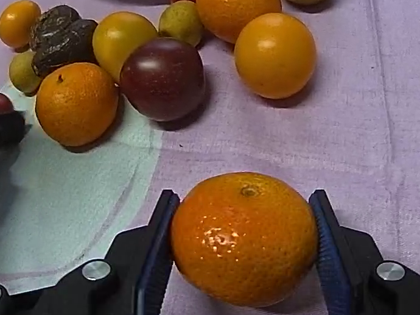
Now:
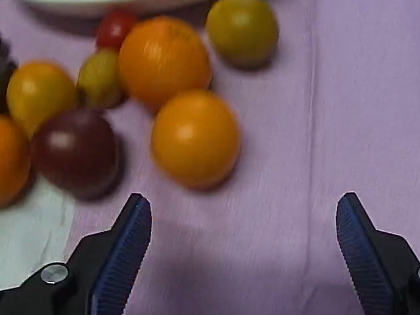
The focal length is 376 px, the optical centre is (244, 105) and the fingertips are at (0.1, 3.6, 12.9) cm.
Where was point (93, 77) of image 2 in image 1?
[173, 22]
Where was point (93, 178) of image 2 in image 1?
[182, 100]
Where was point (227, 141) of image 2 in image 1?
[306, 51]
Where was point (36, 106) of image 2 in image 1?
[123, 46]
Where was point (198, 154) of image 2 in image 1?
[282, 59]
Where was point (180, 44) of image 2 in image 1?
out of view
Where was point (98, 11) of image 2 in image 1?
out of view
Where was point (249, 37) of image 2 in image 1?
out of view
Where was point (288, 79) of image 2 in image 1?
[349, 11]
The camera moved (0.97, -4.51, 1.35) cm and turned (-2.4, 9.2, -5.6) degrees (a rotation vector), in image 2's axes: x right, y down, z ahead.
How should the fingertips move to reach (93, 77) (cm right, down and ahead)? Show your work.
Match in image 1: (173, 22)
Lens distortion: noticeable, but triangulation still works here
Without the rotation = (173, 22) rotated by (2.4, -9.2, 5.6) degrees = (117, -9)
Parallax in y = -9 - 77 = -86 px
Pixels from centre = -9 - 105 = -114 px
Depth = (focal length · move down - pixels from centre · move ahead) / parallax = (376 · (-4.51) - (-114) · 1.35) / (-86) = (-1695.76 - (-153.9)) / (-86) = -1541.86 / (-86) = 17.9 cm
Right of the camera ≈ -7.7 cm
Down from the camera ≈ -1.4 cm
From the fingertips = (right, down, depth) - fingertips = (-7.7, -1.4, 17.9) - (0.1, 3.6, 12.9) = (-7.8, -5.0, 5.0) cm
Would the fingertips close on that exact spot? no
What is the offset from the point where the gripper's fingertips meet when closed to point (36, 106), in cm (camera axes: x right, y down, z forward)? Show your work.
Match in image 1: (123, 46)
Lens distortion: noticeable, but triangulation still works here
Without the rotation = (123, 46) rotated by (2.4, -9.2, 5.6) degrees = (59, 10)
Parallax in y = 10 - 106 = -96 px
Pixels from centre = 10 - 105 = -95 px
Depth = (focal length · move down - pixels from centre · move ahead) / parallax = (376 · (-4.51) - (-95) · 1.35) / (-96) = (-1695.76 - (-128.25)) / (-96) = -1567.51 / (-96) = 16.3 cm
Right of the camera ≈ -10.1 cm
Down from the camera ≈ 0.1 cm
From the fingertips = (right, down, depth) - fingertips = (-10.1, 0.1, 16.3) - (0.1, 3.6, 12.9) = (-10.2, -3.5, 3.4) cm
Would the fingertips close on that exact spot? no
